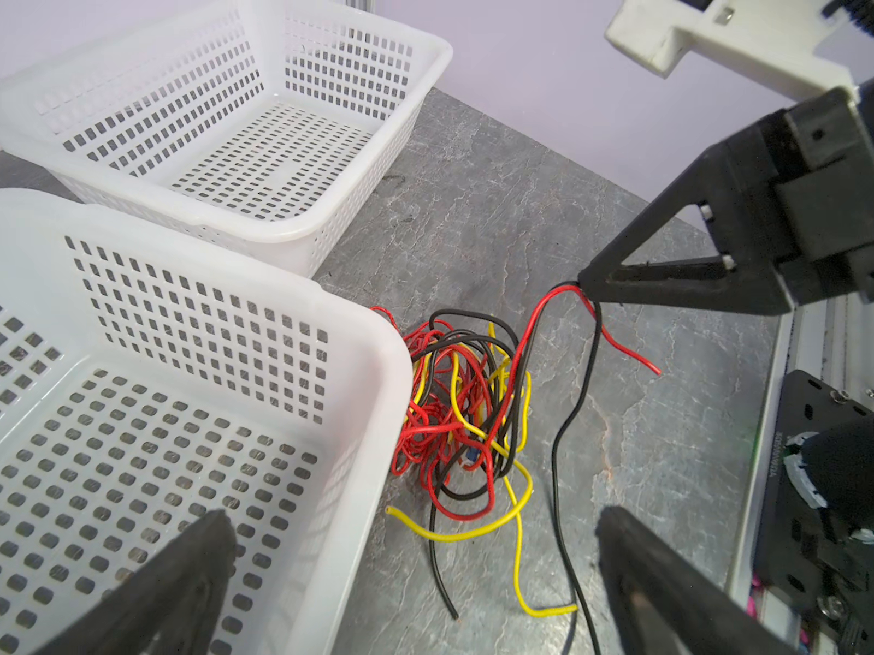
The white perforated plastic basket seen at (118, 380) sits 255 mm from the gripper's fingertips.
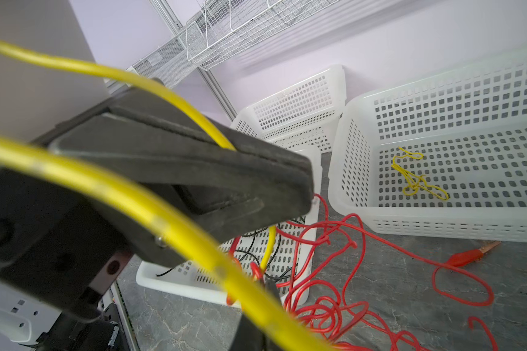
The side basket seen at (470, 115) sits 443 mm from the gripper's fingertips.
